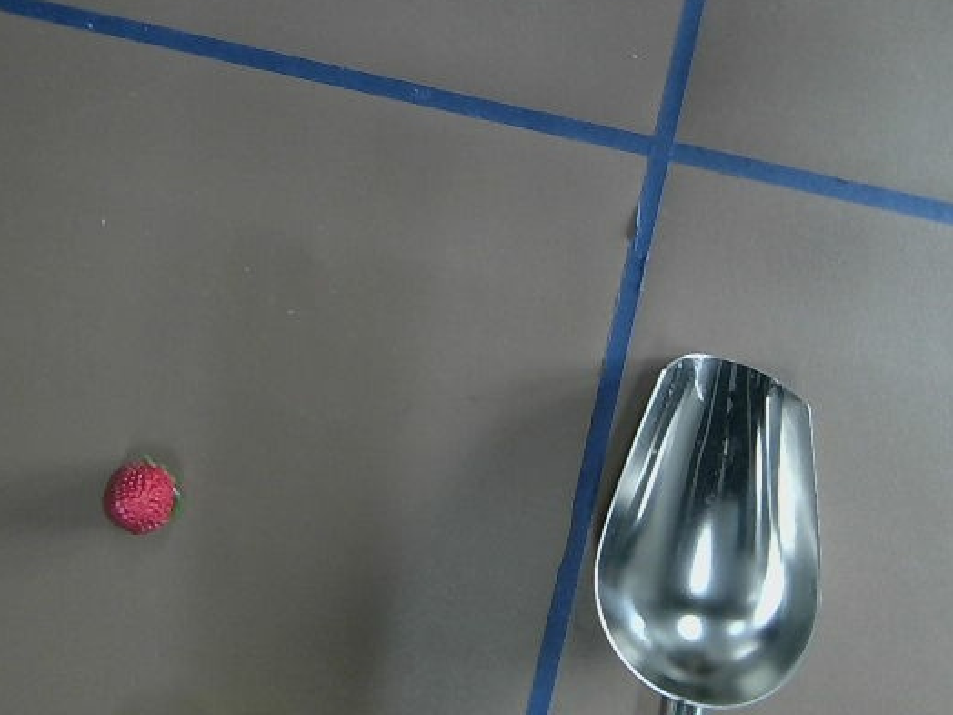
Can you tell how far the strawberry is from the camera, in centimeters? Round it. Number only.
38
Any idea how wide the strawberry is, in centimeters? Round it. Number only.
3
